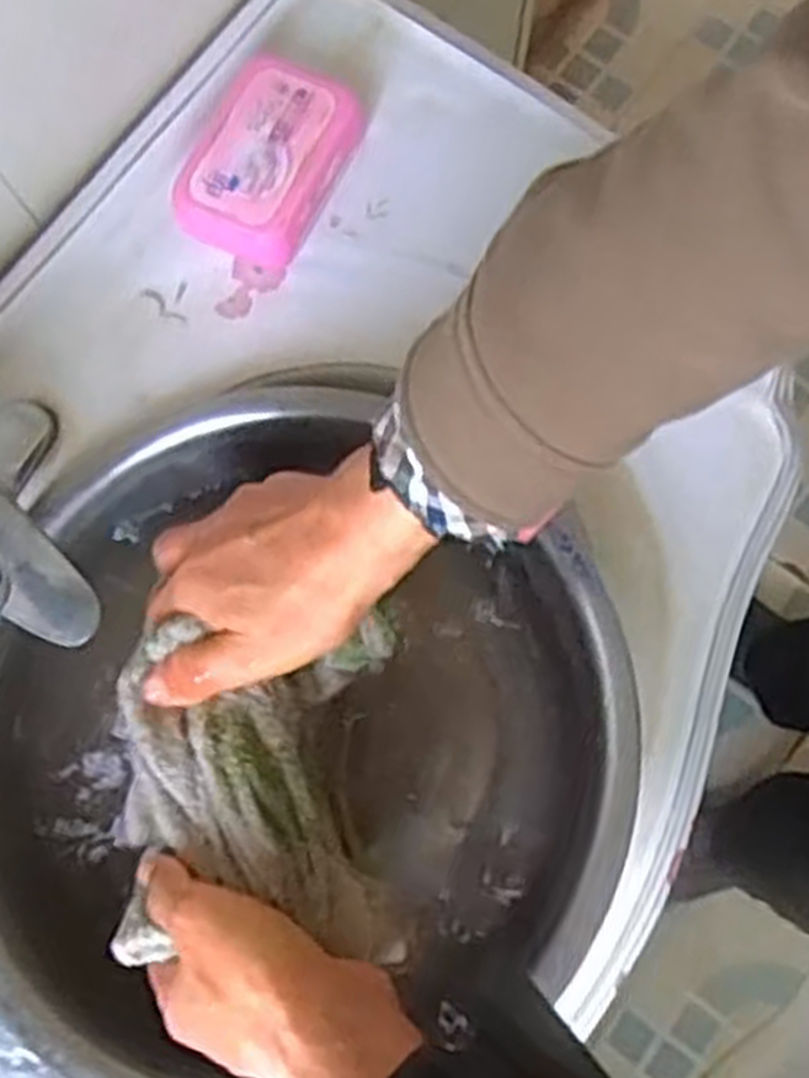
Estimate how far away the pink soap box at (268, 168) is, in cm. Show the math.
Opposite edges: (319, 73), (219, 251)
Real span ≈ 11.5 cm
Span in pixels = sqrt((319 - 219)^2 + (251 - 73)^2) = 204 px
Focal length ≈ 1100 px
Depth = focal length * real span / span in pixels = 1100 * 11.5 / 204 = 62.0 cm
